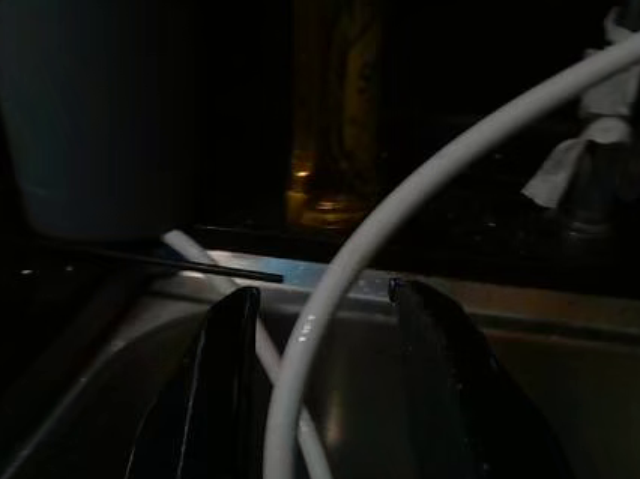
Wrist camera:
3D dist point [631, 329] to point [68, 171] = 31 cm
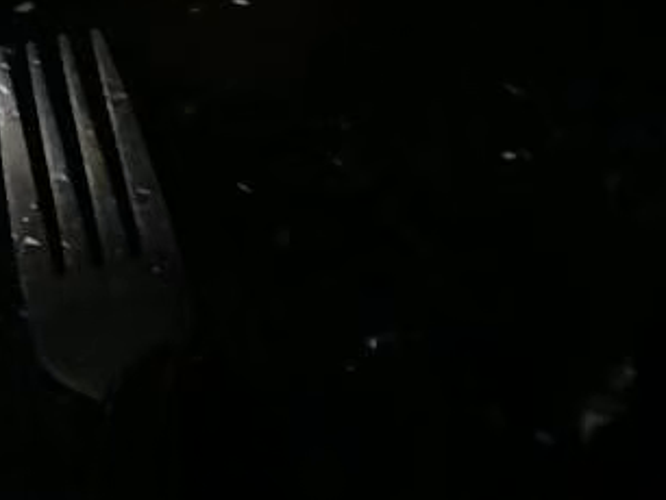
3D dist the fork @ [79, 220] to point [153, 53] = 4 cm
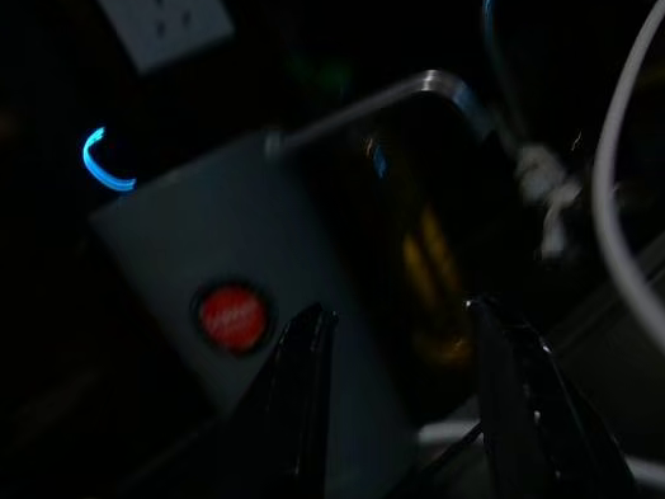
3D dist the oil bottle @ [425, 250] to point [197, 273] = 19 cm
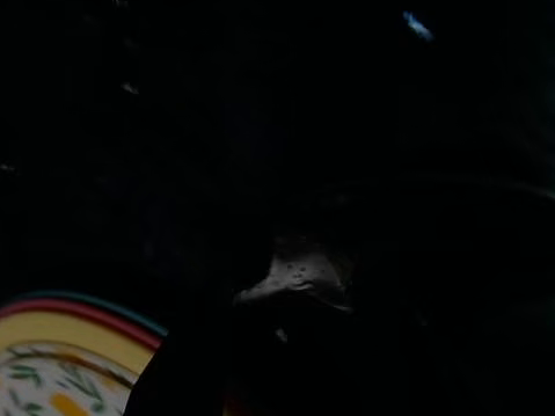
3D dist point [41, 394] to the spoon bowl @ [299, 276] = 11 cm
